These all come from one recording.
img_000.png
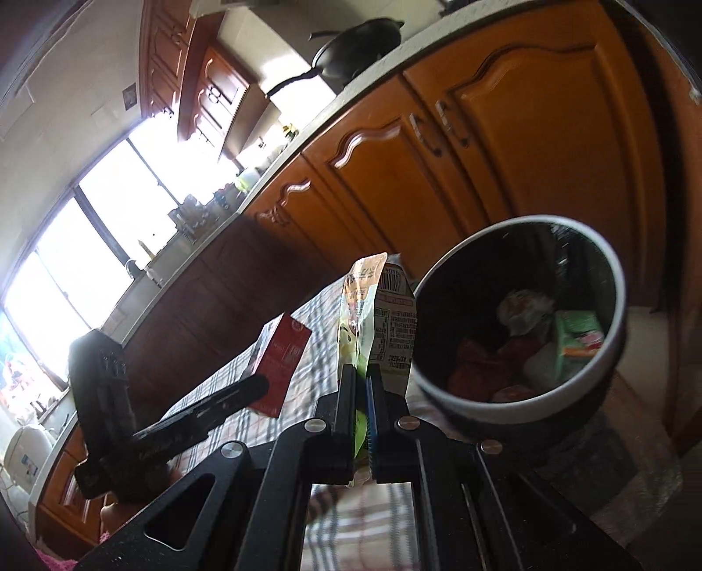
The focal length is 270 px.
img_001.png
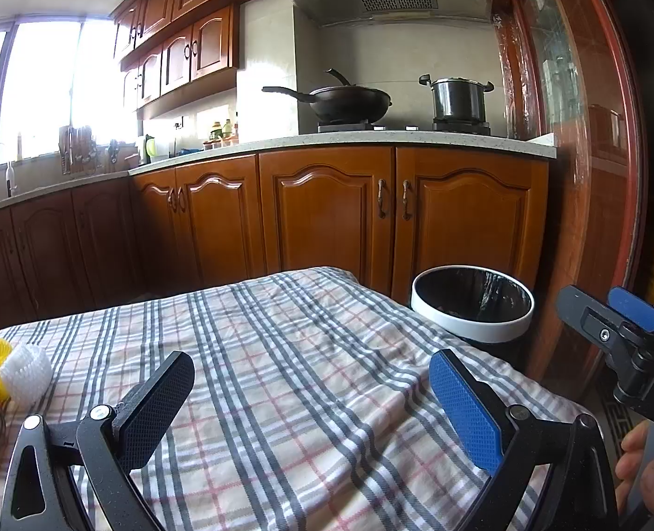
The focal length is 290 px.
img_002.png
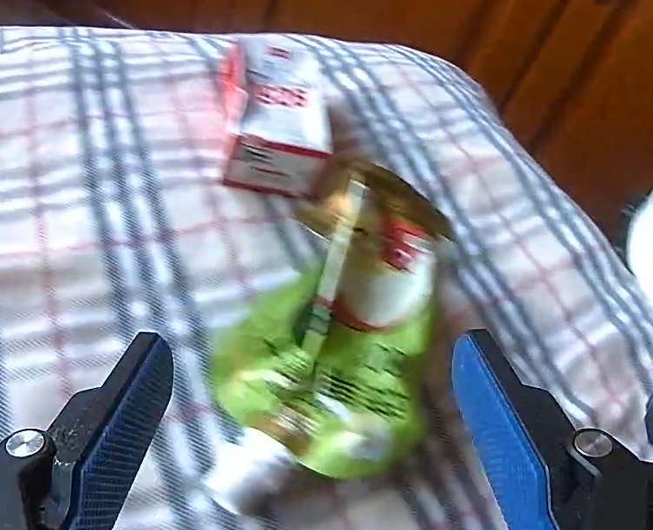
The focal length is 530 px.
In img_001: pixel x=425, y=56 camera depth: 104 cm.
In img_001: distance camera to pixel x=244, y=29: 105 cm.
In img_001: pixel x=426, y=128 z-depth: 117 cm.
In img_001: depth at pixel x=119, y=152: 141 cm.
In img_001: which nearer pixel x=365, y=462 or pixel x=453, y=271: Pixel x=365, y=462.
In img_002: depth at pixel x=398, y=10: 69 cm.
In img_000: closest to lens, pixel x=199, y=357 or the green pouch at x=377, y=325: The green pouch at x=377, y=325.
